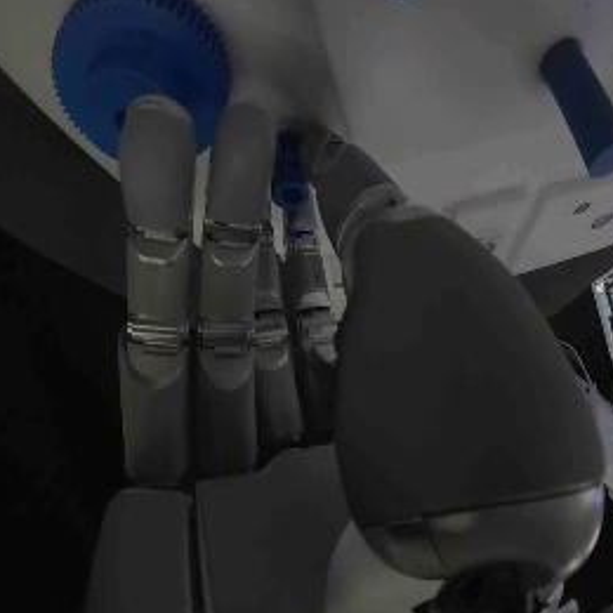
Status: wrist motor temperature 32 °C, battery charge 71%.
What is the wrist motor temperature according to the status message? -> 32 °C
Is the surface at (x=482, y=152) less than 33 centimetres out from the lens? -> Yes.
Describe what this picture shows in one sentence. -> A grey robotic hand with jointed fingers reaches over a white surface that has blue parts on it.
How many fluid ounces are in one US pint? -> 16 fluid ounces
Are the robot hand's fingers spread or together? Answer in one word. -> Together
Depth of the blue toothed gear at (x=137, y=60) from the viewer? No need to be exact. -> Somewhere near 7 centimetres.
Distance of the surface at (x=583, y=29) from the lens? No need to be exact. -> Estimated at 6 centimetres.
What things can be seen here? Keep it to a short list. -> Robot hand, blue gear, blue cylinder, white surface
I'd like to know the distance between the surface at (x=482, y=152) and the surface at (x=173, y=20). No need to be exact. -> They're about 14 centimetres apart.
